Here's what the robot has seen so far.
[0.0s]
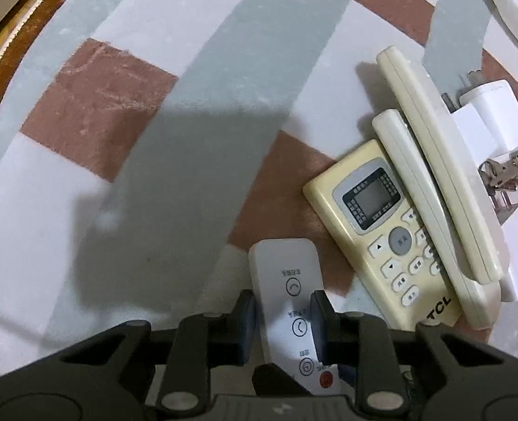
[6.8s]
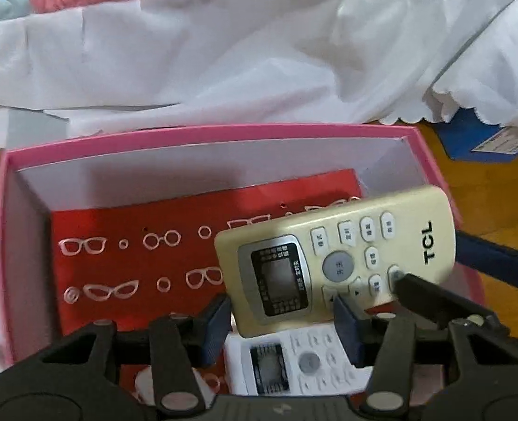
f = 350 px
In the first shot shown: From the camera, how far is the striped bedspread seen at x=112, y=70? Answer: Around 17.2 centimetres.
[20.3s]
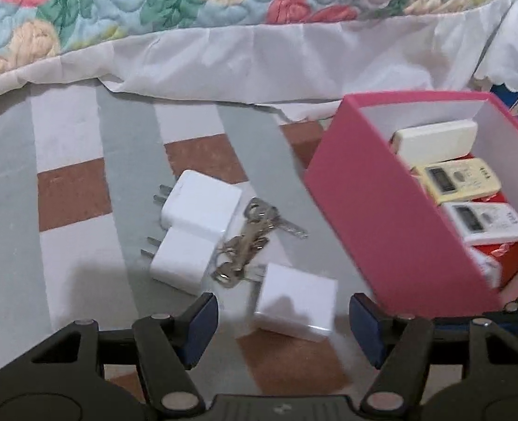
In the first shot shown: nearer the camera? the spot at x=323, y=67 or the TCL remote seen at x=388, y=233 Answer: The TCL remote seen at x=388, y=233.
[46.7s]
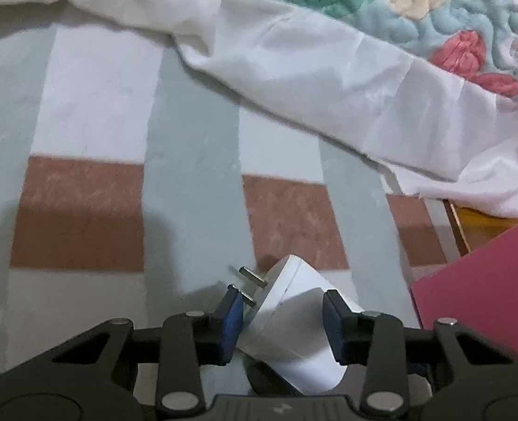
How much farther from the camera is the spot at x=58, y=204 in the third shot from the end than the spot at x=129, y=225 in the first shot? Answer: 4.8 centimetres.
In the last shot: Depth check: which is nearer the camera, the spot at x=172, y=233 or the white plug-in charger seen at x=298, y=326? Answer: The white plug-in charger seen at x=298, y=326.
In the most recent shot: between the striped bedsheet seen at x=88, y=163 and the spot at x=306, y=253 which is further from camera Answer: The spot at x=306, y=253.
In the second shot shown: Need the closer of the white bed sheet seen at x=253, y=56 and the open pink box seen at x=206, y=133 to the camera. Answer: The open pink box.
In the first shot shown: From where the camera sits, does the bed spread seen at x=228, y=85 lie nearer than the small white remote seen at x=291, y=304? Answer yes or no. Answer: No.
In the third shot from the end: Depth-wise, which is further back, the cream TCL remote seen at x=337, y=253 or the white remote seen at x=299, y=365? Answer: The white remote.
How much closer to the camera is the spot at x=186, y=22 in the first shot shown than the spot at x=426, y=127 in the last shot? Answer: 7.0 centimetres.
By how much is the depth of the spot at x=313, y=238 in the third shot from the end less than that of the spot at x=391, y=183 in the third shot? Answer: 8.7 centimetres.
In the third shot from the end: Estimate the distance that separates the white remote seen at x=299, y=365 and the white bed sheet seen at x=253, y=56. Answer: Around 25.9 centimetres.
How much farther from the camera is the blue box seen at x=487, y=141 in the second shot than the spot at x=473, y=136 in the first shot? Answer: 18.1 centimetres.
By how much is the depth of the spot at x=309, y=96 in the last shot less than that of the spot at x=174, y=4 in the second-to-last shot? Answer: 5.6 centimetres.
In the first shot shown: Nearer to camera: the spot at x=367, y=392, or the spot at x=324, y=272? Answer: The spot at x=367, y=392.
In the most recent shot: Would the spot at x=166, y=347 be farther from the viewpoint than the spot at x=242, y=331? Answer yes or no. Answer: No.
